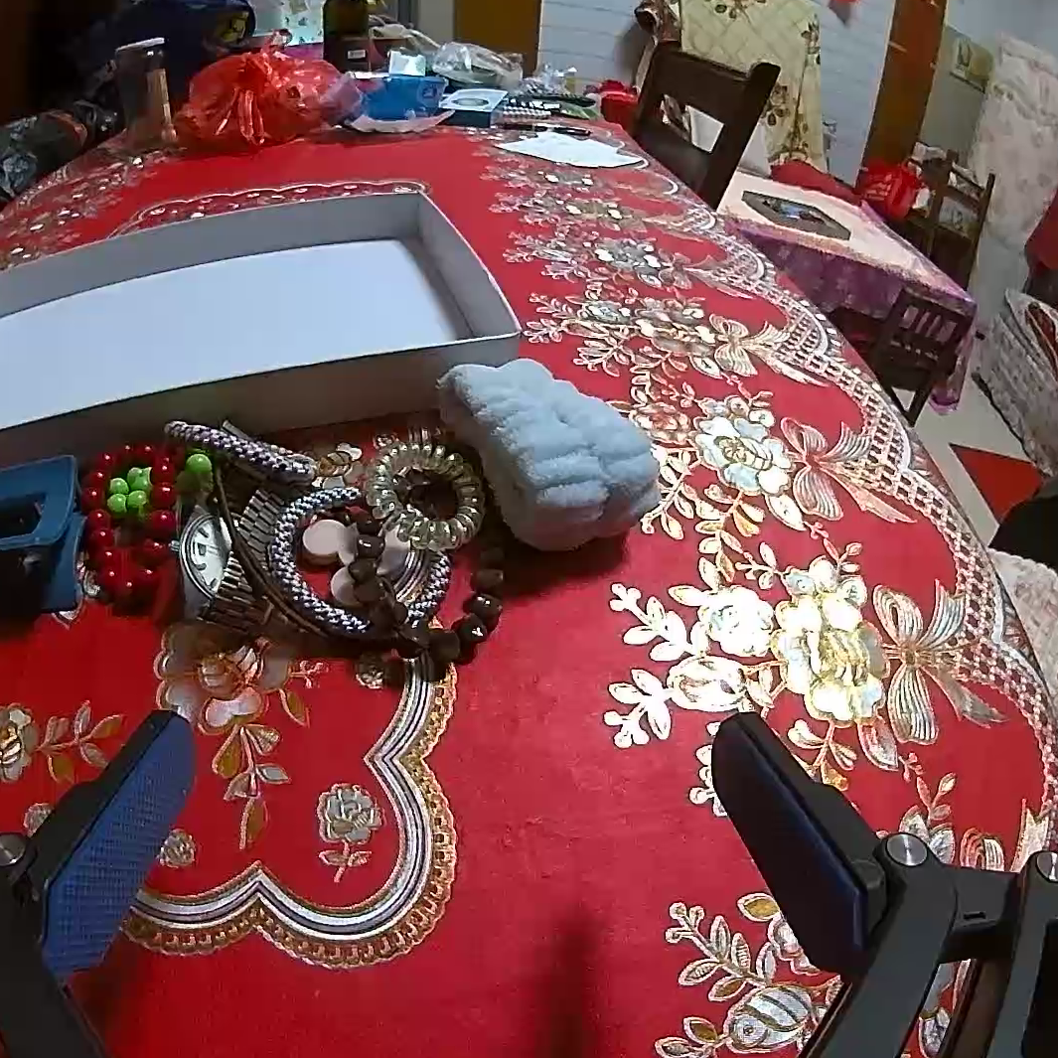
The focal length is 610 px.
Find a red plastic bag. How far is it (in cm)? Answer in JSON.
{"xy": [248, 100], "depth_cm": 57.9}
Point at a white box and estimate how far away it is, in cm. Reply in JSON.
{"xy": [326, 311], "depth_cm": 31.3}
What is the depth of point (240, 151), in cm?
60.6
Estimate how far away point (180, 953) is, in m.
0.119
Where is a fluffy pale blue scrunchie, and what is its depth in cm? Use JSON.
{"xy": [568, 468], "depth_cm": 18.2}
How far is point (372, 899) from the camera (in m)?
0.133
